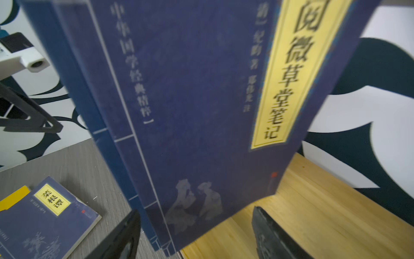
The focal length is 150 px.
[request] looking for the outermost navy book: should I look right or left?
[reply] left
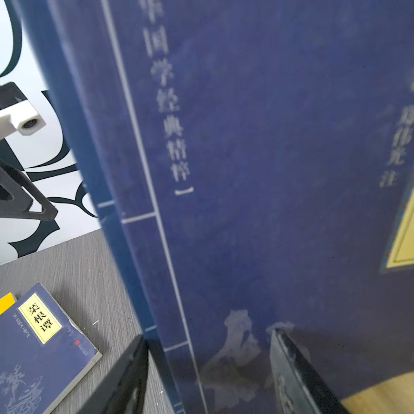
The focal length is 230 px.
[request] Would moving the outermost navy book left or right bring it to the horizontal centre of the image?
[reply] right
